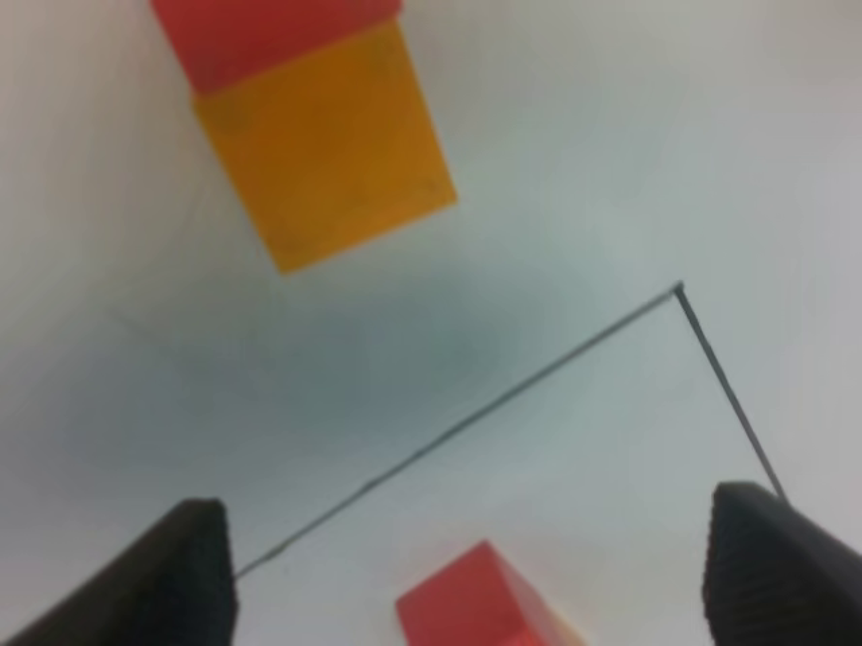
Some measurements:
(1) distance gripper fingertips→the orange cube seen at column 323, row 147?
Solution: 78 millimetres
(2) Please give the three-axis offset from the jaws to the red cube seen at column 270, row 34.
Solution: 32 millimetres left; 67 millimetres up; 55 millimetres forward
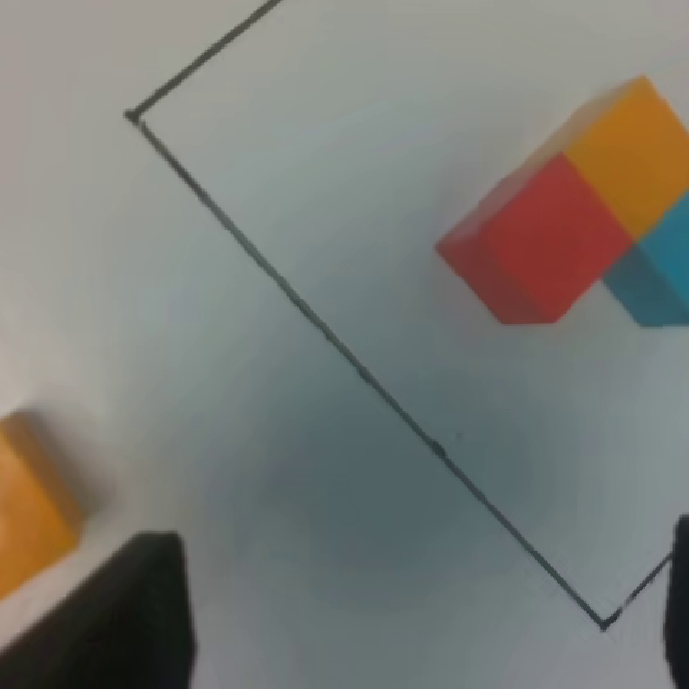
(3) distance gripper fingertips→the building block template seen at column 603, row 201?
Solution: 183 millimetres
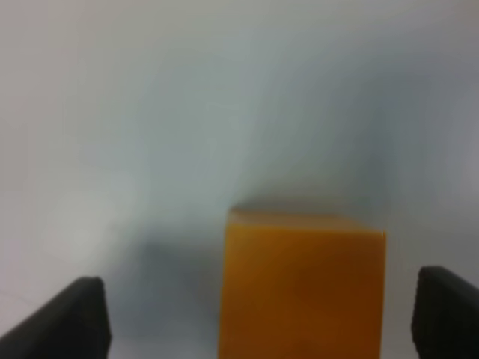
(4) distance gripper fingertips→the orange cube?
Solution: 19 millimetres
